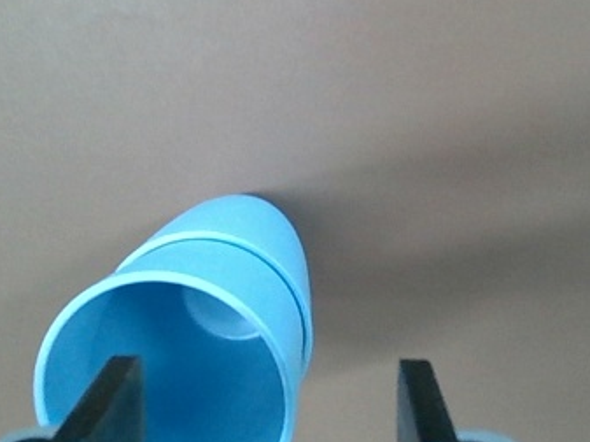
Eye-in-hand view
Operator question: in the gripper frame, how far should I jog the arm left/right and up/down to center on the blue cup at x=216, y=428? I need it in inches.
The gripper should go 1.0 in left and 1.9 in down.
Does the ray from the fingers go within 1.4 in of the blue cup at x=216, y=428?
no
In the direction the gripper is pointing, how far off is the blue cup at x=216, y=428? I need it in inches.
Around 2.7 in forward.
